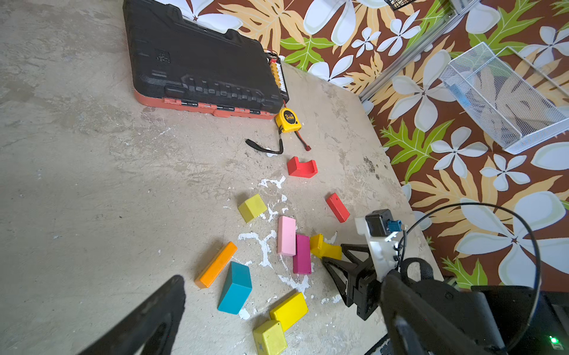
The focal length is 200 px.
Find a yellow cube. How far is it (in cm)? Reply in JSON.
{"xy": [267, 334], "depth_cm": 25.4}
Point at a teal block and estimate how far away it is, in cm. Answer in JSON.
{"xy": [238, 287], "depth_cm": 25.9}
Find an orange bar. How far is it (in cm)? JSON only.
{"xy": [212, 271], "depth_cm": 24.7}
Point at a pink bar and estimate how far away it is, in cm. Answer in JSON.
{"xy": [287, 223], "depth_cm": 35.9}
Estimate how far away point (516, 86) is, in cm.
55.0
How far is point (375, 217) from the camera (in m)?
0.289
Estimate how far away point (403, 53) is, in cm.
77.5
